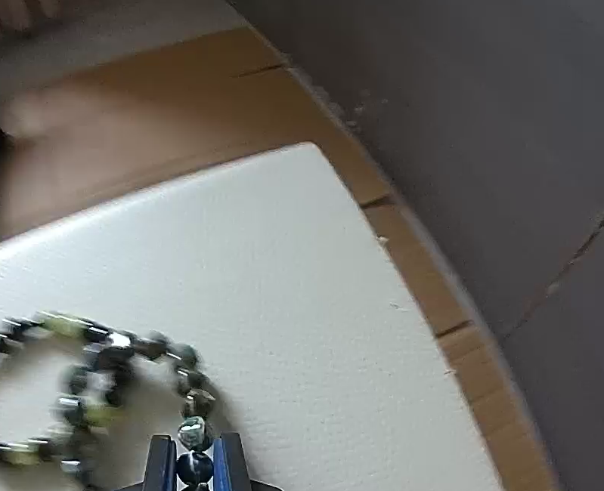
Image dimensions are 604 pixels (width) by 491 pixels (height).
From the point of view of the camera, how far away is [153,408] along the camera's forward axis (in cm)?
13.7

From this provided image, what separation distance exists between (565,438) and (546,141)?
0.37 m

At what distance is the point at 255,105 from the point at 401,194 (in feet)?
1.19

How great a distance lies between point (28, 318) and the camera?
0.15 metres

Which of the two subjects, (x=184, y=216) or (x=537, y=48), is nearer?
(x=184, y=216)

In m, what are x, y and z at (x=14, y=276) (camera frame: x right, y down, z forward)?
(-0.115, 0.009, 0.163)

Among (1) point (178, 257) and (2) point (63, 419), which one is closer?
(2) point (63, 419)

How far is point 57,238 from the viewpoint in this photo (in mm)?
174

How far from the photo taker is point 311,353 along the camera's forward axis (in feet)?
0.49

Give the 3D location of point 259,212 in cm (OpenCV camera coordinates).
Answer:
(-1.6, -1.3, 18.4)

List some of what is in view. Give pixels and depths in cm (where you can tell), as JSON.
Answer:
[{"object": "dark bead bracelet", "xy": [196, 485]}, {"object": "desk", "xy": [336, 281], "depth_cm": 16.7}]

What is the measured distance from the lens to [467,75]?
55.6cm

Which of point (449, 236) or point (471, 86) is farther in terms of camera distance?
point (449, 236)

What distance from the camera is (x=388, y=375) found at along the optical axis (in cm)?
14.8

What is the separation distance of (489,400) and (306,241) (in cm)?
55.5

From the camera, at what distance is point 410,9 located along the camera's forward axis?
0.60 meters

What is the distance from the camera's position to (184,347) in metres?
0.14

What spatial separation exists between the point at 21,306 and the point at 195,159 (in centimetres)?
72.4
